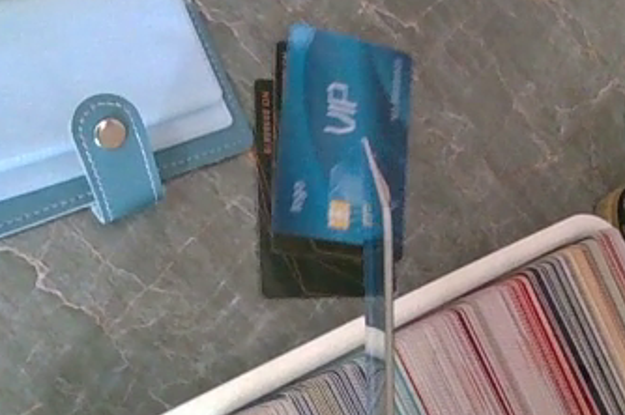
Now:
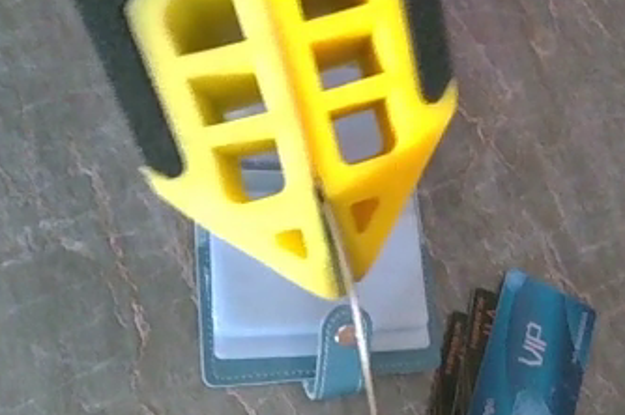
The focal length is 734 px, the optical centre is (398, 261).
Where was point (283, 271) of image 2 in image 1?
moved
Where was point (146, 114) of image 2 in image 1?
moved
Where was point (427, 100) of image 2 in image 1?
out of view
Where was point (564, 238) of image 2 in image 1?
out of view
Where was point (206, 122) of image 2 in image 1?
out of view
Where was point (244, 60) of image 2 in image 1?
out of view
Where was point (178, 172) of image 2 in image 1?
moved
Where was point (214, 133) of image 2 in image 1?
out of view
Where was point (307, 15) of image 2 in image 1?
out of view
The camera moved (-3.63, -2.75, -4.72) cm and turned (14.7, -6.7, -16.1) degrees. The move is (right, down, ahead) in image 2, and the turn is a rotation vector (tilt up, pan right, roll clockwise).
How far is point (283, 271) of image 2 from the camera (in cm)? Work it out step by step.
Same point in image 1: it moved, so can't triangulate
Depth by eye ~ 12.4 cm
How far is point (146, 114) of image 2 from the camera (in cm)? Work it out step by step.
Same point in image 1: it moved, so can't triangulate
Depth by eye ~ 10.9 cm
